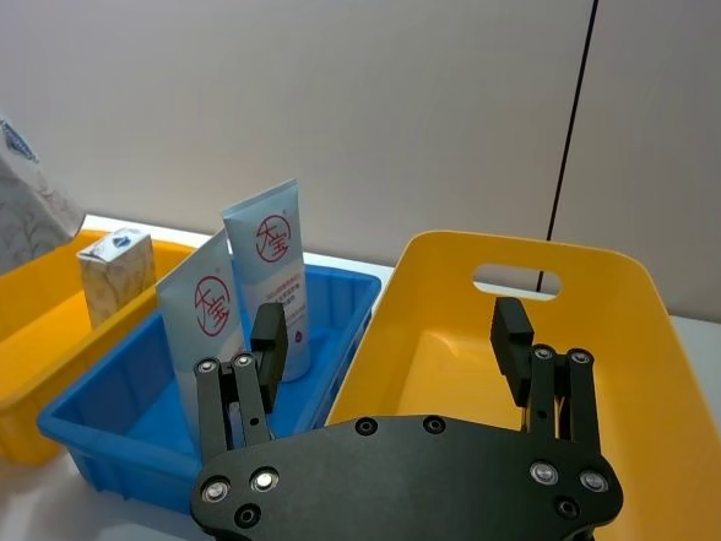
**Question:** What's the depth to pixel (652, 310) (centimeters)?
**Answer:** Approximately 33.9 cm.

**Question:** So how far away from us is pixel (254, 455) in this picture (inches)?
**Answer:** Approximately 4.5 in.

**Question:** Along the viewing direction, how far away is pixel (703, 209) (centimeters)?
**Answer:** Approximately 45.3 cm.

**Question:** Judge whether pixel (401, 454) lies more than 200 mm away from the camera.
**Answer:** Nope.

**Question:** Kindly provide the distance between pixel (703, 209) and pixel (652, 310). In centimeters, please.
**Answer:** Approximately 18.9 cm.

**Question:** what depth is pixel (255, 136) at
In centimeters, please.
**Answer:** Approximately 58.9 cm.

